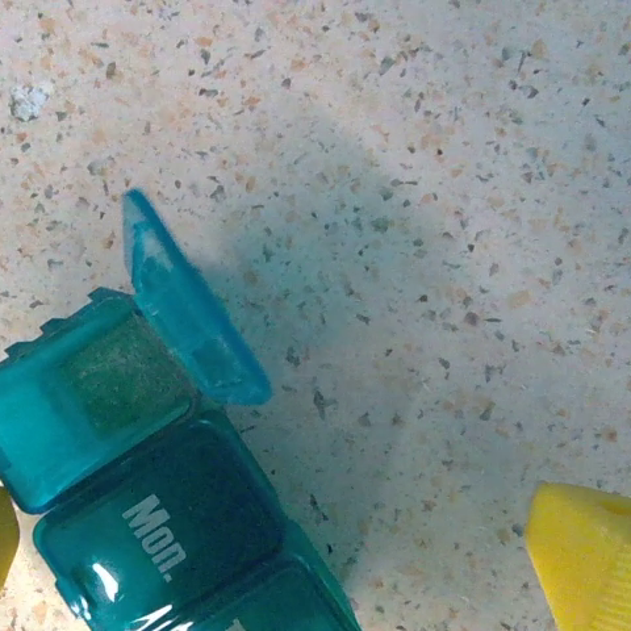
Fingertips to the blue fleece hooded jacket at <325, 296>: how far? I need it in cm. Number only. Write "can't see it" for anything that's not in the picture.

can't see it

